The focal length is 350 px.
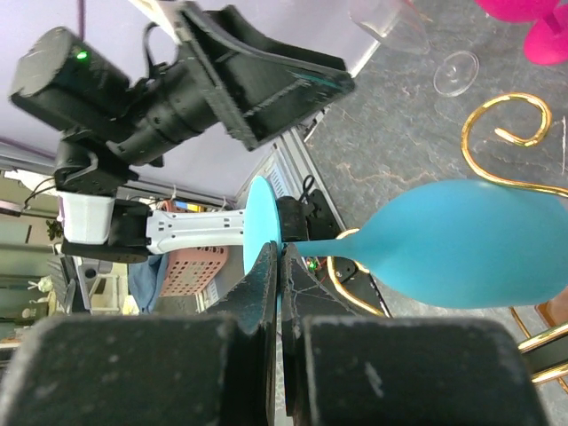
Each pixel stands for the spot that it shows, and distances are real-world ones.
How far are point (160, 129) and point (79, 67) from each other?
2.78 inches

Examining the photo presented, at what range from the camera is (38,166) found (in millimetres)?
673

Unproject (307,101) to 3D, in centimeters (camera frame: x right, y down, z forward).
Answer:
(1.6, -7.8, 23.9)

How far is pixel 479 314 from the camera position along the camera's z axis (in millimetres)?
433

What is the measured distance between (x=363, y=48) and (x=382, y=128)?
0.206 m

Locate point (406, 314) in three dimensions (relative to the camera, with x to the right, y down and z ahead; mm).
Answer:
(182, 150, 514)

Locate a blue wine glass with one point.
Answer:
[470, 257]

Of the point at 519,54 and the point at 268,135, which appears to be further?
the point at 519,54

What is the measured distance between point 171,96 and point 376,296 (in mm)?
436

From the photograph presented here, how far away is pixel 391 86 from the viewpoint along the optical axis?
1.991 feet

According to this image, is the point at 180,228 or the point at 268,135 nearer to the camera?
the point at 268,135

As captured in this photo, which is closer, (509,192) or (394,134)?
(509,192)

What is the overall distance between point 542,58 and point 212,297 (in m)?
0.876

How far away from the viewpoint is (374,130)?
0.622 meters

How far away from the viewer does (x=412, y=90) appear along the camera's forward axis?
1.875ft

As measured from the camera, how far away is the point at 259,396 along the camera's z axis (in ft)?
0.197

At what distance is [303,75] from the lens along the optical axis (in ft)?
0.759

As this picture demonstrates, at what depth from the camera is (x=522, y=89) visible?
0.439 meters
